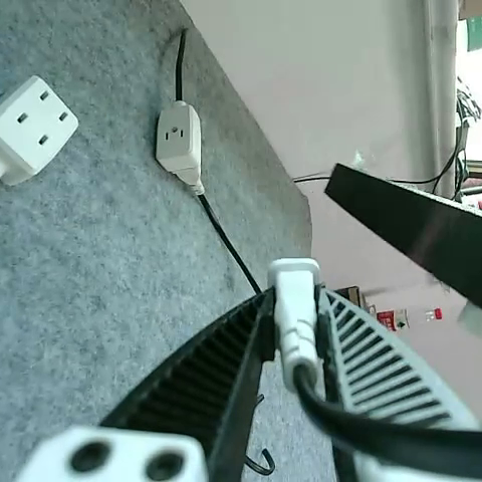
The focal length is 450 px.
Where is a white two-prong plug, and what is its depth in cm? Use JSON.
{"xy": [293, 302], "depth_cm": 12.2}
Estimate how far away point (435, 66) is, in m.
0.545
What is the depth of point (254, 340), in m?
0.109
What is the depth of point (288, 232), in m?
0.650
